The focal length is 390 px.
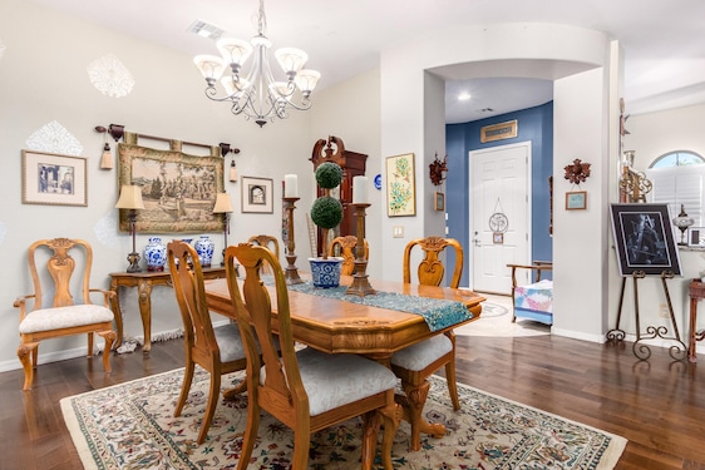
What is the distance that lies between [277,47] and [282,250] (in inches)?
87.9

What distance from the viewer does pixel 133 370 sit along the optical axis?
9.81 feet

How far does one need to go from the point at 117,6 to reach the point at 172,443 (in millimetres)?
3278

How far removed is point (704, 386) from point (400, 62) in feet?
11.8

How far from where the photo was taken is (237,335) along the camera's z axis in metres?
2.15

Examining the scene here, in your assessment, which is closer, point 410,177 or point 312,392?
point 312,392

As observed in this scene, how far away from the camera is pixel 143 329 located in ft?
11.6

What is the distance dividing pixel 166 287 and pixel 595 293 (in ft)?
13.6

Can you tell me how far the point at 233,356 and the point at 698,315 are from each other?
3776mm

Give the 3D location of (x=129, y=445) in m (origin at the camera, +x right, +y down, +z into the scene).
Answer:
(-1.10, 1.04, 1.92)

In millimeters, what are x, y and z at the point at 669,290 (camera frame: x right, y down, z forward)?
(2799, 489, 3508)

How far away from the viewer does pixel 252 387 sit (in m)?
1.65

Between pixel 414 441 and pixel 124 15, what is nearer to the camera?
pixel 414 441

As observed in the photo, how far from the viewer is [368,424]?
1616 mm

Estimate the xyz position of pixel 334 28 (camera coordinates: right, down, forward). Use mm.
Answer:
(-167, -1876, 3555)

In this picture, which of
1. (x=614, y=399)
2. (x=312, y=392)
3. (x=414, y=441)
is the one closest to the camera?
(x=312, y=392)

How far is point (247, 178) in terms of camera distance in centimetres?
452

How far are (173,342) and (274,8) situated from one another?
314 cm

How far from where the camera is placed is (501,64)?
145 inches

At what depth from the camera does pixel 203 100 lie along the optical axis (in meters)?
4.16

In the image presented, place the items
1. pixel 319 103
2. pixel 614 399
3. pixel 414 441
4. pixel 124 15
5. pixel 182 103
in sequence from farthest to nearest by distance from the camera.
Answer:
pixel 319 103, pixel 182 103, pixel 124 15, pixel 614 399, pixel 414 441

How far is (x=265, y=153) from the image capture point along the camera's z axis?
15.4 feet
